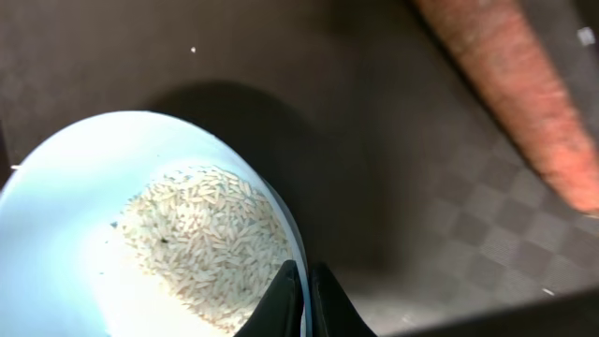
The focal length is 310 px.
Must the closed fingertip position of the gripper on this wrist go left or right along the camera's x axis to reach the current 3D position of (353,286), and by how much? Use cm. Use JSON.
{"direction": "right", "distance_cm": 2.3}

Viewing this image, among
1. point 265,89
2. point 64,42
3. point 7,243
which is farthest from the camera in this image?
point 64,42

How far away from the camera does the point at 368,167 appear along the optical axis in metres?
0.128

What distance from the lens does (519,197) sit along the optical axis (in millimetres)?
117

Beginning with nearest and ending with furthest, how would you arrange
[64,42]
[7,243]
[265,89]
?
[7,243], [265,89], [64,42]

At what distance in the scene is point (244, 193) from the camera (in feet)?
0.384

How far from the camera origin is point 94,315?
118 mm

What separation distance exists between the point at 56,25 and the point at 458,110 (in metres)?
0.204

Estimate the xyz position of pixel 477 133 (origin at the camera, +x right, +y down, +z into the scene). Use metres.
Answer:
(0.070, -0.014, 0.121)

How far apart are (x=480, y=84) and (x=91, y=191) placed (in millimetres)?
150

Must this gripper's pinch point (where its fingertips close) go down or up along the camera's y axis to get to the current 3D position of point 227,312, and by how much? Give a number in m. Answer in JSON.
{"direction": "down", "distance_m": 0.021}

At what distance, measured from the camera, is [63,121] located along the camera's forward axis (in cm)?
15.7

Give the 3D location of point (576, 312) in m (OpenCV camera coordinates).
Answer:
(0.101, 0.053, 0.111)

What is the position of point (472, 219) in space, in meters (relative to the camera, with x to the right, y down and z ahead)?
(0.068, 0.020, 0.120)

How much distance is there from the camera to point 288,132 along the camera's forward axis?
0.135 metres

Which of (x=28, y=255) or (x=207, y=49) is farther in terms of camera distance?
(x=207, y=49)

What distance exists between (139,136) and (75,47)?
95 millimetres

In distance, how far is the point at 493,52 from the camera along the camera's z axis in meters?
0.101

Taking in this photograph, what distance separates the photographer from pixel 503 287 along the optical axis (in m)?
0.117

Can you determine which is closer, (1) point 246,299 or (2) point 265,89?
(1) point 246,299

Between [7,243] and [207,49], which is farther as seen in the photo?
[207,49]

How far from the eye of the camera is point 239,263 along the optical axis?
11.6 centimetres

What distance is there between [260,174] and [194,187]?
0.096ft

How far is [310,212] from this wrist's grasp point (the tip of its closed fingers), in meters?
0.039

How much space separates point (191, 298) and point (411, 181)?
0.100 metres

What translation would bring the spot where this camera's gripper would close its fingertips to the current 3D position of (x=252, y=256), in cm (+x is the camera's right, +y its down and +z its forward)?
(-1.8, -0.1, 2.0)

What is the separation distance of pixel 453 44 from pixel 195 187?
11.1 centimetres
